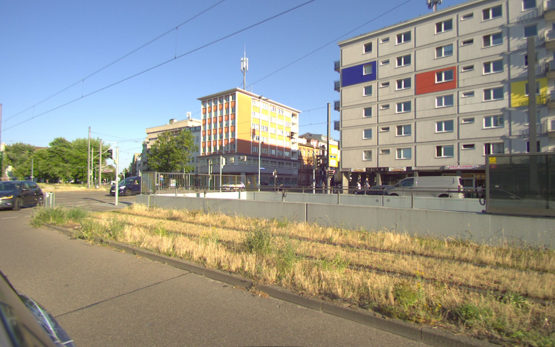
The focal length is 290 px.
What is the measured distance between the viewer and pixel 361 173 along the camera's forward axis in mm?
45063

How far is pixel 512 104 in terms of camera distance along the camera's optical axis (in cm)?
2892

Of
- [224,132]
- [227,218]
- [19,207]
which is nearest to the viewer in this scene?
[227,218]

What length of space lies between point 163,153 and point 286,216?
7110 cm

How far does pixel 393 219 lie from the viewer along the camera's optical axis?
24.2 feet

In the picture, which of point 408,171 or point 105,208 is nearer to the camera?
point 105,208

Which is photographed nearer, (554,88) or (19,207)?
(19,207)

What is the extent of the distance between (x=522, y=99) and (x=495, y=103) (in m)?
2.10

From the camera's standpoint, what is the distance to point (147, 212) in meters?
12.6

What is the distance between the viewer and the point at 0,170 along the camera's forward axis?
4128 cm

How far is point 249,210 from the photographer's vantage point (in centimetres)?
1024

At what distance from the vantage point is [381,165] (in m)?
36.7

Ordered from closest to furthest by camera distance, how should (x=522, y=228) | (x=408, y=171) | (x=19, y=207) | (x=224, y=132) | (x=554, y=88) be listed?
(x=522, y=228)
(x=19, y=207)
(x=554, y=88)
(x=408, y=171)
(x=224, y=132)

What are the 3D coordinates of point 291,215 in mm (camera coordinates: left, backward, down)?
(-572, -9212, 1333)

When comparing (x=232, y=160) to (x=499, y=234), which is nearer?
(x=499, y=234)

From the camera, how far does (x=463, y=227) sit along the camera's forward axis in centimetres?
641

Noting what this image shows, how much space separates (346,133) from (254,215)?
3230 cm

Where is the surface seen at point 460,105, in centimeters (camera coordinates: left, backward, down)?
(-2054, -3160, -716)

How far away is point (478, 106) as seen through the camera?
3062cm

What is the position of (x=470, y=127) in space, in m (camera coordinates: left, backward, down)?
(-21.24, -31.00, -4.65)

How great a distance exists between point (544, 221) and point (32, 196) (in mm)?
20775

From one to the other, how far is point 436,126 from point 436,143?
188 cm

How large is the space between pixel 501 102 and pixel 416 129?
816 cm
